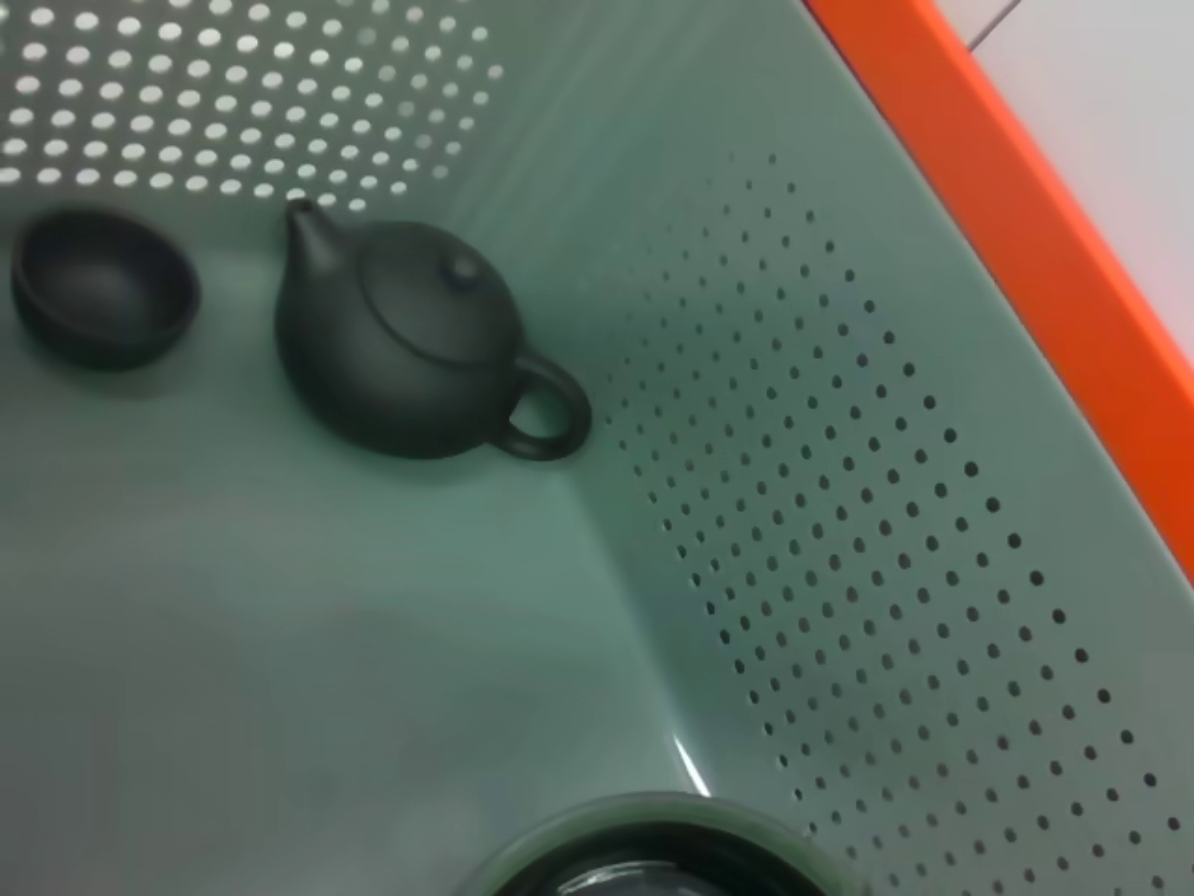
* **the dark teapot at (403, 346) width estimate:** 0.090 metres.
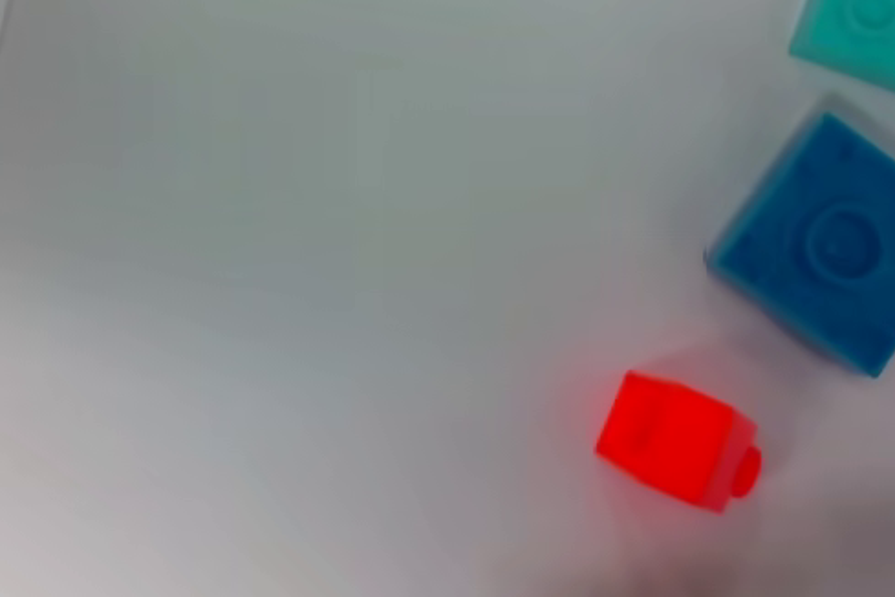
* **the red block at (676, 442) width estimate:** 0.016 metres.
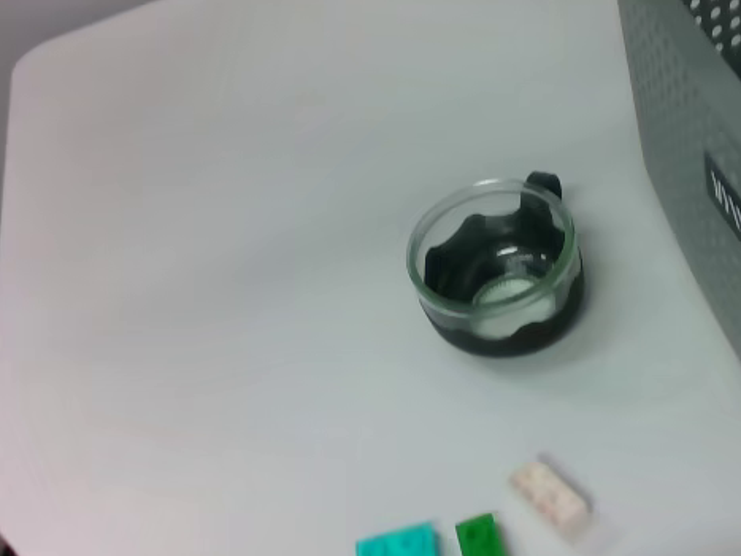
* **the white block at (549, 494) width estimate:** 0.016 metres.
